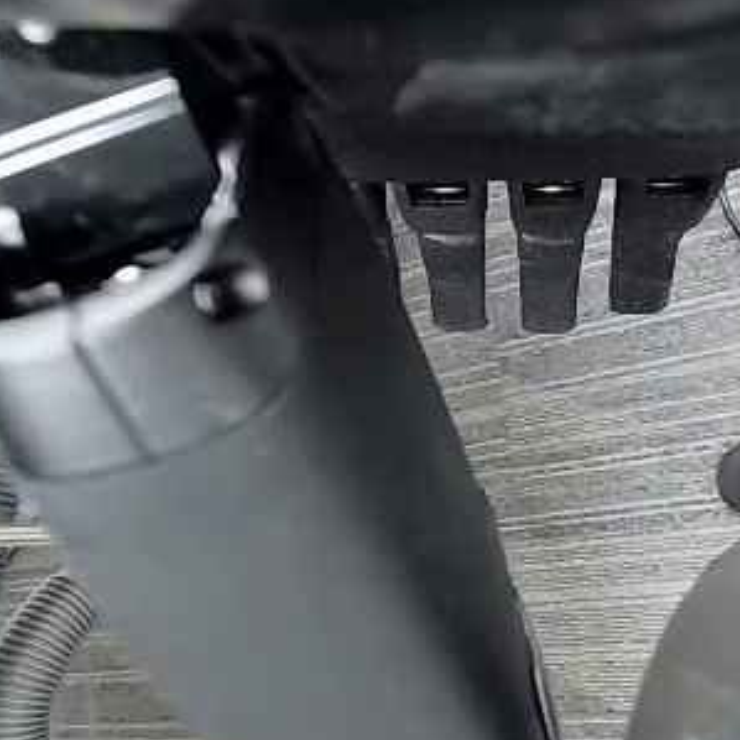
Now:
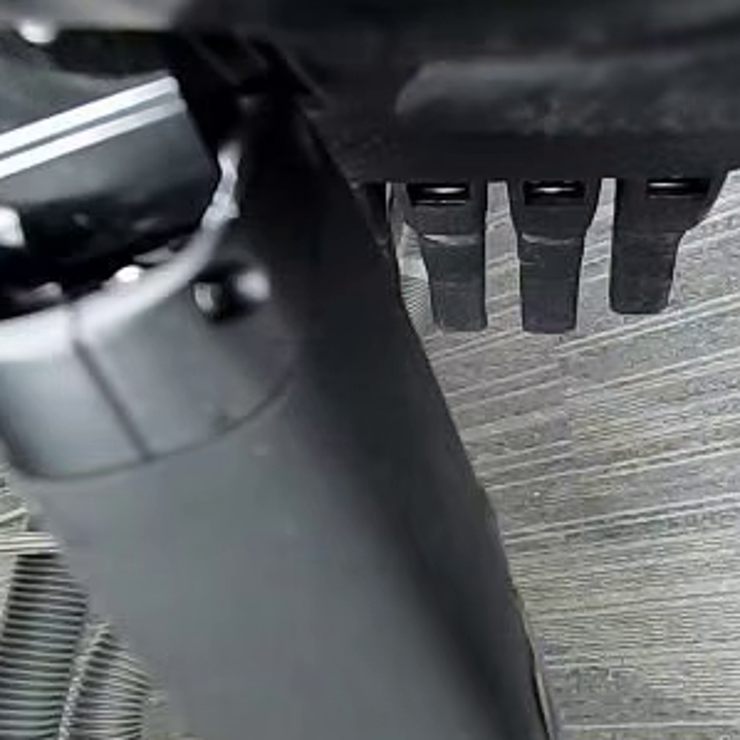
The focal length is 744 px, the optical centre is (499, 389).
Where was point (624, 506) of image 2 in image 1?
[557, 506]
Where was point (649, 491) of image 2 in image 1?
[581, 493]
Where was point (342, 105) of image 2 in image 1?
on the gripper
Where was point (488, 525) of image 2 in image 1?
on the gripper
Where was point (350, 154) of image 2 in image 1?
on the gripper
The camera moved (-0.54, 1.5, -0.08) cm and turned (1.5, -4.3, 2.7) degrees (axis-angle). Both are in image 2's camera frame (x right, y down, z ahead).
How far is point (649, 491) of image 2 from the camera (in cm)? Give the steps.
In image 1: (581, 493)
Lens distortion: small
Without the rotation = (581, 493) rotated by (-1.5, 4.3, -2.7) degrees = (644, 509)
Parallax in y = 509 - 491 = 18 px
Pixels from centre = 509 - 389 = 120 px
Depth = (focal length * move down - pixels from centre * move ahead) / parallax = (744 * 1.5 - 120 * (-0.08)) / 18 = (1116 - (-9.6)) / 18 = 1125.6 / 18 = 62.5 cm
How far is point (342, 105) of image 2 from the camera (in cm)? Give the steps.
In image 1: it moves with the camera, so can't triangulate
Depth by eye: about 6.5 cm
